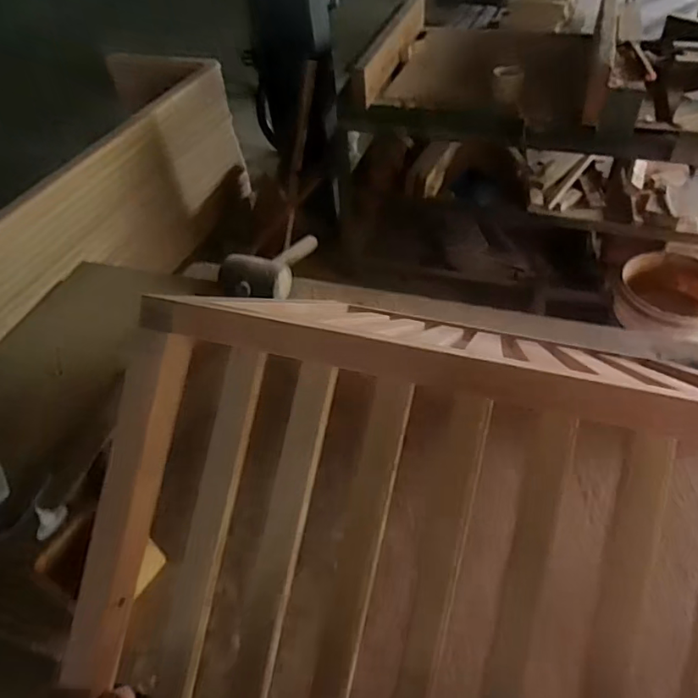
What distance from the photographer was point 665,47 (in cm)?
160.9

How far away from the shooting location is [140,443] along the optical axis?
47.6 centimetres

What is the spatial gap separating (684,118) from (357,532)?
5.264ft

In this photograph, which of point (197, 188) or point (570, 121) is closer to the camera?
point (570, 121)

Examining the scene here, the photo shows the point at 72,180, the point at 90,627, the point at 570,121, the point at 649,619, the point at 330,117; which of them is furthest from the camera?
the point at 330,117

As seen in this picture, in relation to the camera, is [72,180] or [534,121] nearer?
[534,121]

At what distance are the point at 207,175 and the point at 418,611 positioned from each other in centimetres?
191.7

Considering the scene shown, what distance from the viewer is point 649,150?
1470 millimetres

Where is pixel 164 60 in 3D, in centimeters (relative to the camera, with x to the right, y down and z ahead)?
(-69.9, -109.4, 203.5)

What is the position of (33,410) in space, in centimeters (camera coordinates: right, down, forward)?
(-50.7, 9.9, 86.2)

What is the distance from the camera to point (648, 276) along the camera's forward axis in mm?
1635

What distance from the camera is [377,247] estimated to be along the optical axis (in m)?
2.011

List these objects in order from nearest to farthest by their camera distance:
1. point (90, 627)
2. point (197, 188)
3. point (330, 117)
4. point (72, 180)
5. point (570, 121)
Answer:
point (90, 627) → point (570, 121) → point (72, 180) → point (330, 117) → point (197, 188)

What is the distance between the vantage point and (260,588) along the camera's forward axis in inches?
18.08

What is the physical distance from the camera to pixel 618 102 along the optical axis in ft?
4.541

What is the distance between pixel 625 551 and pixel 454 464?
0.136 metres

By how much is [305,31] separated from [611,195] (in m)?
1.097

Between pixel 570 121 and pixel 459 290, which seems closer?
pixel 570 121

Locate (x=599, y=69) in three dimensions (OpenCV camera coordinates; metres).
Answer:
(0.622, -0.693, 1.333)

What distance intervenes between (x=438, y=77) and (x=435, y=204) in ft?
1.485

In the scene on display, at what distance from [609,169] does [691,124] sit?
0.998 ft

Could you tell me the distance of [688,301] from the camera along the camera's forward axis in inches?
65.10

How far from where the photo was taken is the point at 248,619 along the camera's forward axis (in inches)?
17.95
